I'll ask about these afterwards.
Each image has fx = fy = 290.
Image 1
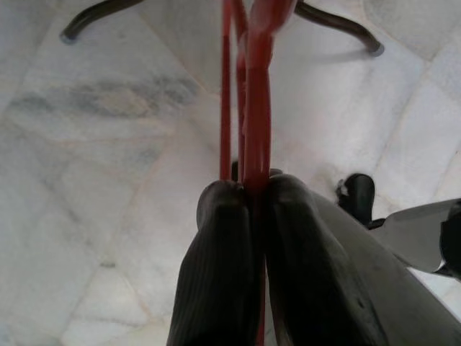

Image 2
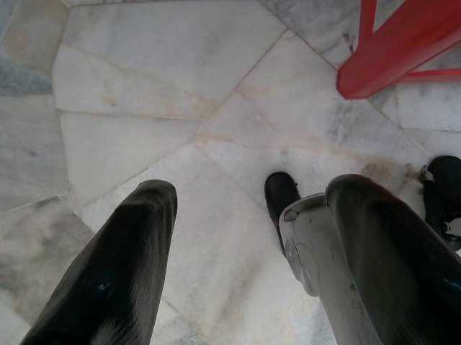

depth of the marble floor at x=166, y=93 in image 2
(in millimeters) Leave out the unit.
638

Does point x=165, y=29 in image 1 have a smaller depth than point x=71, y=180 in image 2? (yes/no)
yes

